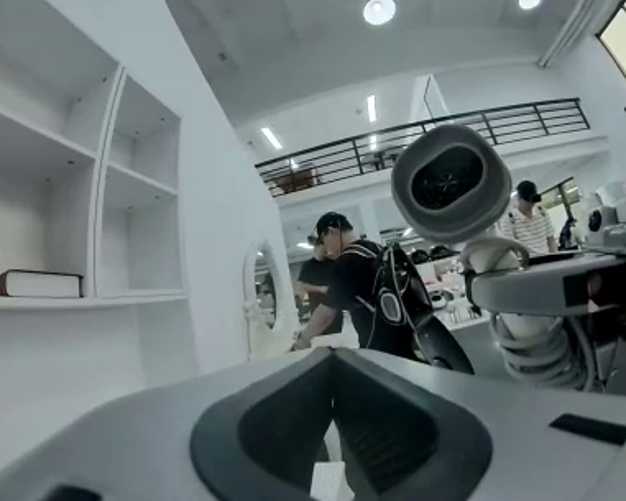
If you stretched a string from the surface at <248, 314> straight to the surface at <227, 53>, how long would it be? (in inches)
188.0 inches.
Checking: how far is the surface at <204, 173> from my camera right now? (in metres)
1.311 metres.
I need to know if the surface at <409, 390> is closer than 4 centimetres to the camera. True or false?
False.
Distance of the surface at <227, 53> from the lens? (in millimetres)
3708 millimetres.
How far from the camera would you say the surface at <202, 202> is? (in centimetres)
125.1 centimetres.
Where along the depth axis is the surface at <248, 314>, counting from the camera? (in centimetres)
145.3 centimetres.
